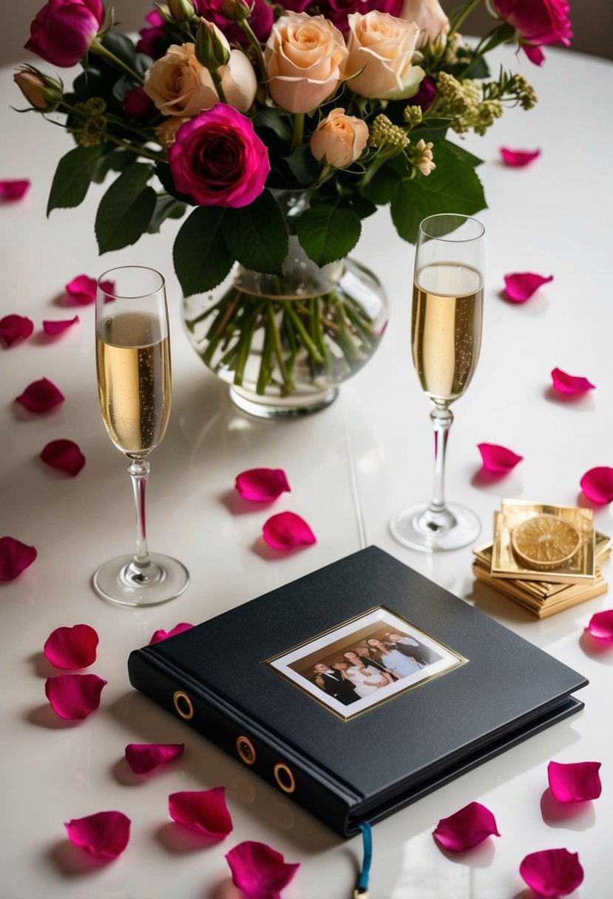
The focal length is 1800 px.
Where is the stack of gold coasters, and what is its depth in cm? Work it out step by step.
Pixel: (543, 556)
Endpoints: (475, 550), (600, 562)
Size in pixels = √((600 - 475)² + (562 - 550)²) = 126 px
Actual size ≈ 8.4 cm
Distance from the camera = focal length · actual size / size in pixels = 1800 · 8.4 / 126 = 120.0 cm
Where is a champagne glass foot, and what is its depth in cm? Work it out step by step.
Pixel: (141, 583)
Endpoints: (92, 582), (188, 578)
Size in pixels = √((188 - 92)² + (582 - 578)²) = 96 px
Actual size ≈ 6.5 cm
Distance from the camera = focal length · actual size / size in pixels = 1800 · 6.5 / 96 = 121.9 cm
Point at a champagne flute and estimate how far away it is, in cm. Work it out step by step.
Pixel: (134, 419)
Endpoints: (129, 265), (142, 605)
Size in pixels = √((142 - 129)² + (605 - 265)²) = 340 px
Actual size ≈ 21.6 cm
Distance from the camera = focal length · actual size / size in pixels = 1800 · 21.6 / 340 = 114.4 cm
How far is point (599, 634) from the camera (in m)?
1.156
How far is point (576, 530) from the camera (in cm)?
120.9
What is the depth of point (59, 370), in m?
1.437
